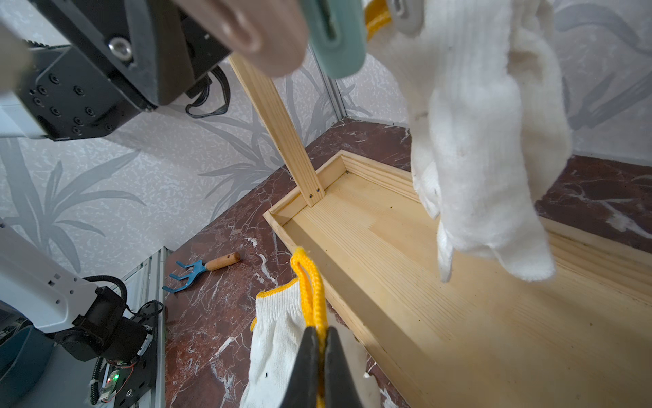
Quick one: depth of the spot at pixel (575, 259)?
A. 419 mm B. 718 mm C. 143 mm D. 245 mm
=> D. 245 mm
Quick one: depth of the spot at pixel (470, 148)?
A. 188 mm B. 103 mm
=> B. 103 mm
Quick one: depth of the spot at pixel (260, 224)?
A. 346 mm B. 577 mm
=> B. 577 mm
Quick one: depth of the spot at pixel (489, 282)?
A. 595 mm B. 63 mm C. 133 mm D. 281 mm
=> D. 281 mm
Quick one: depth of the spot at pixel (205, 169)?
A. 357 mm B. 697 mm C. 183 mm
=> B. 697 mm
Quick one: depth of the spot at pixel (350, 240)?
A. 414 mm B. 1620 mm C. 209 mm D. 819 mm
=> A. 414 mm
